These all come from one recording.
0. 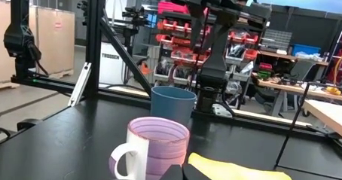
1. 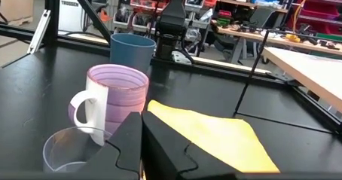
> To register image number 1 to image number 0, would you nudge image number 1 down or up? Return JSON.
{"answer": "down"}
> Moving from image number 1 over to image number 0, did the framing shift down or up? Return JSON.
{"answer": "up"}
